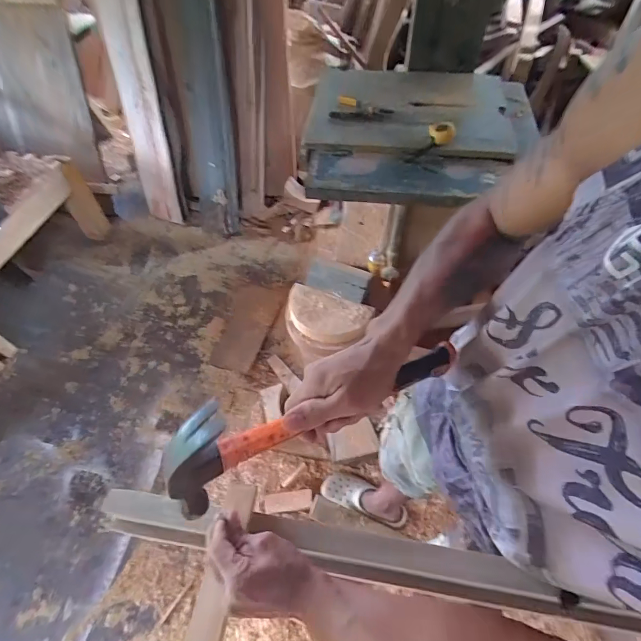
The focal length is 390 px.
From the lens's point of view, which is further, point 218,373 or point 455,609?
point 218,373

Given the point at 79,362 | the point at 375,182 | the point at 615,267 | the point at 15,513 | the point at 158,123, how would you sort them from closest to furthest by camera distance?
the point at 615,267
the point at 375,182
the point at 15,513
the point at 79,362
the point at 158,123

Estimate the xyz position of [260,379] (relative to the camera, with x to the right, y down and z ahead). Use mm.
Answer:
(-262, 254, 1681)

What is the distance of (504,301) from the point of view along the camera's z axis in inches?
14.74

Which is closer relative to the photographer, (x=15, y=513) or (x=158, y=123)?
(x=15, y=513)

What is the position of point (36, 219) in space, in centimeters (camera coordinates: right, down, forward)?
(-137.2, -49.1, 186.7)

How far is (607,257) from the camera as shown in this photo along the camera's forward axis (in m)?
0.24

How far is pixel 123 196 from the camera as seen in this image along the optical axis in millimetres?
2418

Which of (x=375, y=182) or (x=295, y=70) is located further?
(x=295, y=70)

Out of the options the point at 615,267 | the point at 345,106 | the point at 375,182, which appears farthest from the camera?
the point at 345,106

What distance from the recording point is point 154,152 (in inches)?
82.77

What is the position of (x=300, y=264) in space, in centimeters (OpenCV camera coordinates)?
(-10.9, -30.7, 210.5)

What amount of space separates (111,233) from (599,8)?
9.018 feet

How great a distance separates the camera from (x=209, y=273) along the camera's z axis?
6.837 ft

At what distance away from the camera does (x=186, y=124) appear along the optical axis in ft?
6.60

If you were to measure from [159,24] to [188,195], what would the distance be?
0.85 meters

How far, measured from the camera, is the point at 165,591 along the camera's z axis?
1243mm

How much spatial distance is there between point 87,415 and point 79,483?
273 mm

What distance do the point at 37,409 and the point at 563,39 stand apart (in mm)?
2879

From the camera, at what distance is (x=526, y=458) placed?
0.36m

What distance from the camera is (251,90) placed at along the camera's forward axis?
2107mm

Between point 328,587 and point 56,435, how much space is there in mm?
1569

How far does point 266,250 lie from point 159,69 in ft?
3.53
